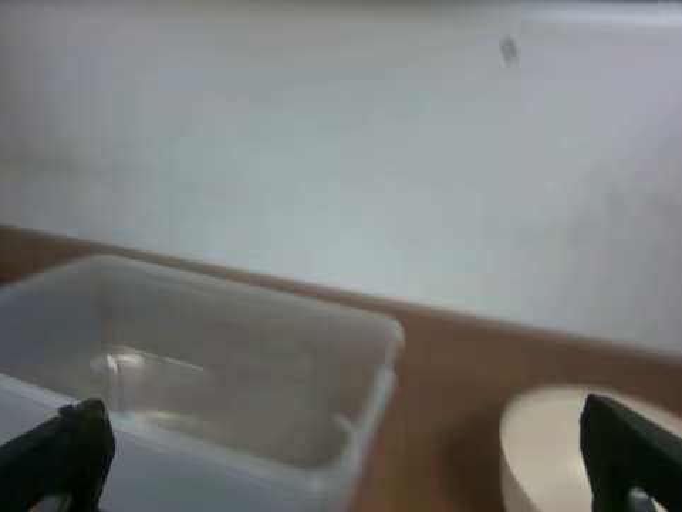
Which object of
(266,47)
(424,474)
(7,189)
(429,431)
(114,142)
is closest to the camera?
(424,474)

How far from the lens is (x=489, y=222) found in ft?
1.975

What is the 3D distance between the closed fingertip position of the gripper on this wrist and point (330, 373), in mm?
320

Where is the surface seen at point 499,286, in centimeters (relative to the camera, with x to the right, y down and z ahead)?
(21.4, 4.1, 62.4)

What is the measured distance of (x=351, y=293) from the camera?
68.6 centimetres

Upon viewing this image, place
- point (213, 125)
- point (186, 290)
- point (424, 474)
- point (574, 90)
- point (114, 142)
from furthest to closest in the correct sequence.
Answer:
point (114, 142) > point (213, 125) > point (574, 90) > point (186, 290) > point (424, 474)

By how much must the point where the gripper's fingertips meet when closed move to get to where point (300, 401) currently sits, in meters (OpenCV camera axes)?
(-0.036, 0.100, 0.330)

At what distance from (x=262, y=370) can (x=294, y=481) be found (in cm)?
21.2

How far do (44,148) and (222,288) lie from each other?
568 millimetres

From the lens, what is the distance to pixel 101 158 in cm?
74.2

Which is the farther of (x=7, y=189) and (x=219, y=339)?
(x=7, y=189)

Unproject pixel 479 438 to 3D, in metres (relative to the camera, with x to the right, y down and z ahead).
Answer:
(0.121, 0.159, 0.402)

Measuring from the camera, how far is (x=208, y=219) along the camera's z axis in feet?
2.361

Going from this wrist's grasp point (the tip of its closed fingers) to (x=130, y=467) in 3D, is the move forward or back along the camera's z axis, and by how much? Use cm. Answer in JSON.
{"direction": "forward", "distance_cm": 17.1}

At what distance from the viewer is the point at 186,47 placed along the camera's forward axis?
644 mm

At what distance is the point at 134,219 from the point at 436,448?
606 mm

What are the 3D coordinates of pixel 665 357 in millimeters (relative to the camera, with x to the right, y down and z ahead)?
(405, 127, 574)

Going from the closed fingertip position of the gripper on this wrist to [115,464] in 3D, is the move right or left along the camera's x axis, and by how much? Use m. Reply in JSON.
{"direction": "left", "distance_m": 0.133}

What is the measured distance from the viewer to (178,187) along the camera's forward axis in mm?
718

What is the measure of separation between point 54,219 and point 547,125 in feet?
2.633

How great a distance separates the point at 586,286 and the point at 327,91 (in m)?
0.419

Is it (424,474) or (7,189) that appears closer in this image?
(424,474)

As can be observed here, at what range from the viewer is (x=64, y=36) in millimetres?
694

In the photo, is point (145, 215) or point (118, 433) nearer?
point (118, 433)

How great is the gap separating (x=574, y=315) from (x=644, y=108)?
0.261 meters

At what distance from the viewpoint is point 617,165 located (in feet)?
1.772

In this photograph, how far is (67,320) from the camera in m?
0.425
